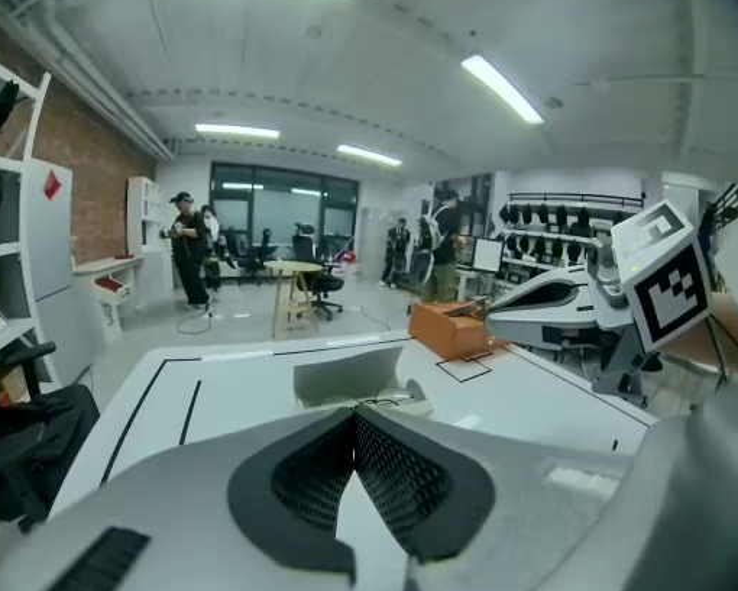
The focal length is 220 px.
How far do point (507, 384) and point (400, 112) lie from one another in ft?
11.783

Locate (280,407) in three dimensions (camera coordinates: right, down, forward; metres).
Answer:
(-0.115, 0.147, 0.253)

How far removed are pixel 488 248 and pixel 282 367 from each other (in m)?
3.016

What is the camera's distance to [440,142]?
132.60 inches

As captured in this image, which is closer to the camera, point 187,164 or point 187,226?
point 187,226

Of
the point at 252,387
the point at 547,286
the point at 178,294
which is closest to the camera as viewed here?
the point at 547,286

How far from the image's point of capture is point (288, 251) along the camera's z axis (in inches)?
185.24

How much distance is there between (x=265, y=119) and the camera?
9.111 ft

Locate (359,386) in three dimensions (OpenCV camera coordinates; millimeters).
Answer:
(-13, 132, 305)

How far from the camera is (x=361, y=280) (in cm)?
553.9

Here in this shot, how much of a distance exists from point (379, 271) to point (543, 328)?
5399 mm

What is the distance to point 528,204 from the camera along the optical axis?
2.616 meters

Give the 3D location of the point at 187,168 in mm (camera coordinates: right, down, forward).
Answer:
(-3667, -2620, 3256)

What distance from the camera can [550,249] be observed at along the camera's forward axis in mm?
2501

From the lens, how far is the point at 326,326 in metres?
2.579

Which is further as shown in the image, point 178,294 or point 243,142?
point 243,142

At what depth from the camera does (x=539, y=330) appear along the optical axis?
161 millimetres

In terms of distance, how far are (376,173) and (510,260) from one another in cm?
399.2

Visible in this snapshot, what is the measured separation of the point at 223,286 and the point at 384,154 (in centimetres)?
393.5

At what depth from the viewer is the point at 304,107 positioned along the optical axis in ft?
8.230

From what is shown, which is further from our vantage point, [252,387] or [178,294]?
[178,294]

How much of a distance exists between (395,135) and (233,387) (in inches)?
168.45

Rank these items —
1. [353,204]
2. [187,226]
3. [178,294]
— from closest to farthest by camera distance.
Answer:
1. [187,226]
2. [178,294]
3. [353,204]
